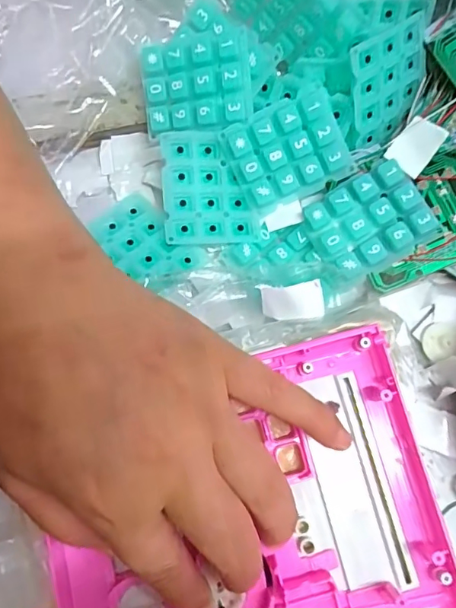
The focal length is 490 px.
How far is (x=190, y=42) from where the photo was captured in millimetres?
251

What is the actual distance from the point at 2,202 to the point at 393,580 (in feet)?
0.715

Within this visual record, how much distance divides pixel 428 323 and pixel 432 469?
0.075 m

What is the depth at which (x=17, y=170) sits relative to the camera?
17.4 centimetres

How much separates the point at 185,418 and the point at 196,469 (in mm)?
17

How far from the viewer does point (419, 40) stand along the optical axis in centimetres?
25.0

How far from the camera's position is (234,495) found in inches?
6.81

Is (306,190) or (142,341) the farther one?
(306,190)

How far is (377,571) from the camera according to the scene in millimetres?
212

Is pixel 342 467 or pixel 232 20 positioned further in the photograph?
pixel 232 20

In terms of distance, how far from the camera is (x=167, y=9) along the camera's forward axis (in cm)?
26.8

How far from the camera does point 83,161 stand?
285 mm

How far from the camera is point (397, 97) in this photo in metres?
0.260

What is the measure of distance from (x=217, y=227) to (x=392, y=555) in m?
0.176

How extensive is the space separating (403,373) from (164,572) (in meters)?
0.136

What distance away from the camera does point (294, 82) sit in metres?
0.253

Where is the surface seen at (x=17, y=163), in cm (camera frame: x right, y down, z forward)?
(-7.6, -5.0, 17.6)

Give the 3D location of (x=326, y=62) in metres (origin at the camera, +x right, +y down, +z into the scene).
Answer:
(0.051, -0.125, 0.251)

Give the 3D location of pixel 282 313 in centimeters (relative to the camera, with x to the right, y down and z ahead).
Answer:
(2.6, 0.5, 23.3)

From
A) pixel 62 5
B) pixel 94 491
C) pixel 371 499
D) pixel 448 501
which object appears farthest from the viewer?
pixel 62 5

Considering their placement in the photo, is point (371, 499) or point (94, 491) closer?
point (94, 491)

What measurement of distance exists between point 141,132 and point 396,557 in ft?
0.823

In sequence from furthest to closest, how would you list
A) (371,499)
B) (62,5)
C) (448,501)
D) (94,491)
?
(62,5) > (448,501) > (371,499) > (94,491)
